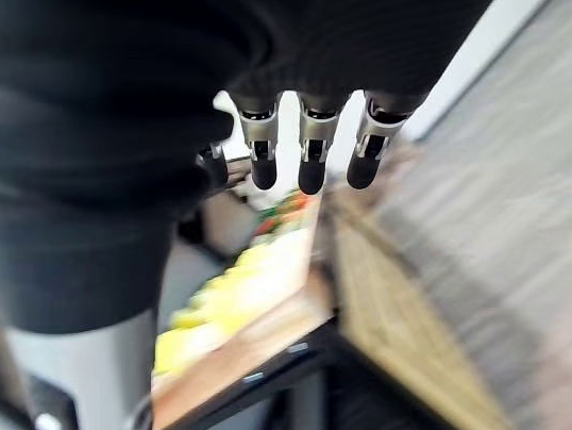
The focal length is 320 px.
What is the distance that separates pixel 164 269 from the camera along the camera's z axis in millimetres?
74

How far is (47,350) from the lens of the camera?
0.06m

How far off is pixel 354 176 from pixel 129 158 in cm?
14.5

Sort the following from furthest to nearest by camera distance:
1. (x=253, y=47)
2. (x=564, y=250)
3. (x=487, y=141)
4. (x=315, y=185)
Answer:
(x=487, y=141) > (x=564, y=250) > (x=315, y=185) > (x=253, y=47)

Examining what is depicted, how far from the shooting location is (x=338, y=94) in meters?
0.09

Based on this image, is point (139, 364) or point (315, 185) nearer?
point (139, 364)

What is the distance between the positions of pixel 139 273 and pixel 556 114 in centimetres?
133.7

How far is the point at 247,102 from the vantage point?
12.5cm

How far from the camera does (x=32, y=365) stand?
6.6 cm

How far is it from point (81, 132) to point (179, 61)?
1.9 centimetres

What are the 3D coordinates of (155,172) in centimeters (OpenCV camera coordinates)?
(-2.4, -0.8, 5.9)

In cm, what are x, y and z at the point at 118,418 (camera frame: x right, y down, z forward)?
(-4.5, 5.4, 7.9)

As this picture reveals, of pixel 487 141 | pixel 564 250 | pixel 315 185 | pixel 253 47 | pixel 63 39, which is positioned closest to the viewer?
pixel 63 39

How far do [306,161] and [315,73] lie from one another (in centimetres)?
10.2

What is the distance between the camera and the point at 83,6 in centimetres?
3.9

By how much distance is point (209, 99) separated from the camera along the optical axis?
61 millimetres

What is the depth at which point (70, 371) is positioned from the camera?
68 mm

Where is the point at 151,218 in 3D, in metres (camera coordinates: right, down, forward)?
(-0.026, 0.001, 0.060)

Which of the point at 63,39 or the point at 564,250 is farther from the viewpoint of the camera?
the point at 564,250

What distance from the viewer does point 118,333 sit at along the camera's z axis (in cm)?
6.9

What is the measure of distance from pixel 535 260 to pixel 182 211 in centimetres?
100.9

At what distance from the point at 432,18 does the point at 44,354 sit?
4.19 inches

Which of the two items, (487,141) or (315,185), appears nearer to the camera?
(315,185)
